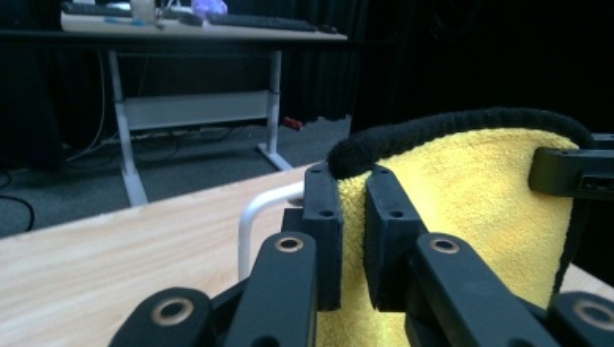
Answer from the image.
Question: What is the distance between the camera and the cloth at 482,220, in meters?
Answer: approx. 0.163 meters

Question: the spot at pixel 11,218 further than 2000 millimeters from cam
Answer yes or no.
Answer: no

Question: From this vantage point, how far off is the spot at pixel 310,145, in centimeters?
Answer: approx. 223.5 centimeters

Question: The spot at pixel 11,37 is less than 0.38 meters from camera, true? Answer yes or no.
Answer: no

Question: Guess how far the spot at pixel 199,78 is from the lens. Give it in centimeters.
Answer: approx. 189.1 centimeters

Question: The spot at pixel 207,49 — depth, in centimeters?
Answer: approx. 106.7 centimeters

